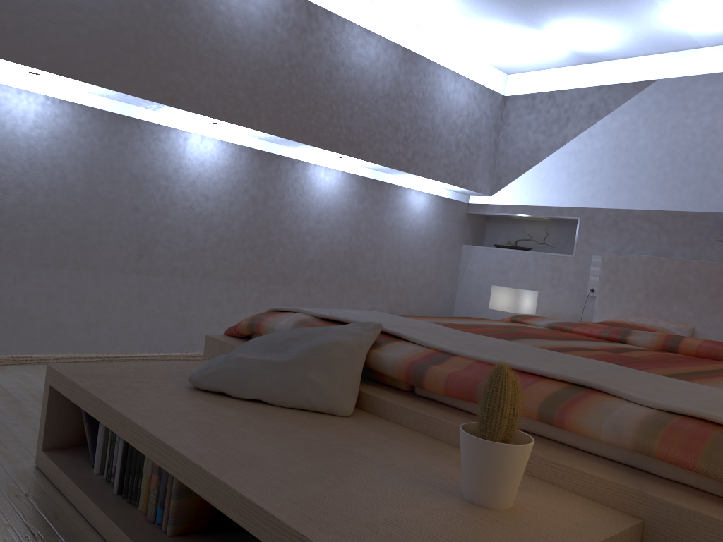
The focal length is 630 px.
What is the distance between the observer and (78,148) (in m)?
3.13

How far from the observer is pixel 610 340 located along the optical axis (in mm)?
3222

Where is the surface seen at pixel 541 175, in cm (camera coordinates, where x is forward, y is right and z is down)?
(486, 140, -74)

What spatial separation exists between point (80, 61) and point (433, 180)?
257 centimetres

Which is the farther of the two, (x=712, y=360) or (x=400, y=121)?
(x=400, y=121)

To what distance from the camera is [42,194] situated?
304 centimetres

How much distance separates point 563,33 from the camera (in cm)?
415

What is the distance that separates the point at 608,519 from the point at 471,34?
3.83m

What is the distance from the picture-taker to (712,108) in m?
4.02

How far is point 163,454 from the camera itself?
51.3 inches

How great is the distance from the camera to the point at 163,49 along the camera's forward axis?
10.3 ft

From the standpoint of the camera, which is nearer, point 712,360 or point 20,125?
point 712,360

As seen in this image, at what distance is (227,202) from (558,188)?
251cm

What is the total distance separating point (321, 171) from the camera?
4.21 meters

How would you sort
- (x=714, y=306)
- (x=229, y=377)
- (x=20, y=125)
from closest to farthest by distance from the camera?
(x=229, y=377)
(x=20, y=125)
(x=714, y=306)

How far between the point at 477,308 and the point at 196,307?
8.07ft

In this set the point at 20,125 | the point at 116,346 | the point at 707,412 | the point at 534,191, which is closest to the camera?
the point at 707,412

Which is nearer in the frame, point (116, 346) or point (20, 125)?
point (20, 125)

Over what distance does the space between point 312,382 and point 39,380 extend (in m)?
1.72

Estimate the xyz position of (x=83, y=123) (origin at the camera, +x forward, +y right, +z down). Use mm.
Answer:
(3134, -1391, -740)

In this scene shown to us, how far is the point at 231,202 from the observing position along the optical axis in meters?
3.76

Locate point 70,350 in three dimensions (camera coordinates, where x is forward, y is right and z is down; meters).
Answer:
(3.21, -1.49, 0.41)

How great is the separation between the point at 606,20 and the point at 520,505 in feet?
11.6
